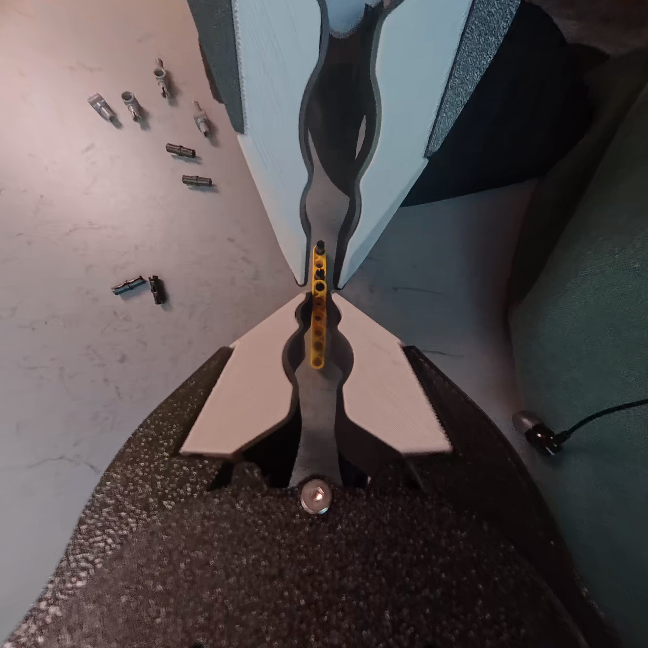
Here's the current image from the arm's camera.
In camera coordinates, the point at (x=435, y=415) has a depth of 7.2cm.
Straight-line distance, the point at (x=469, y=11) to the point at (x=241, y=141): 7.6cm.
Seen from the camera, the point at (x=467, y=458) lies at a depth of 6.3cm.
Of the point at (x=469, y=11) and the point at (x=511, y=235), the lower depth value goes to the point at (x=469, y=11).
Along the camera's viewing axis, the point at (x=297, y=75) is 8.3cm out.
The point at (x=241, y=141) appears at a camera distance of 9.4cm.
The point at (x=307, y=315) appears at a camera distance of 12.7cm.
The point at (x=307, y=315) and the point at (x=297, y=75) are 8.4cm apart.
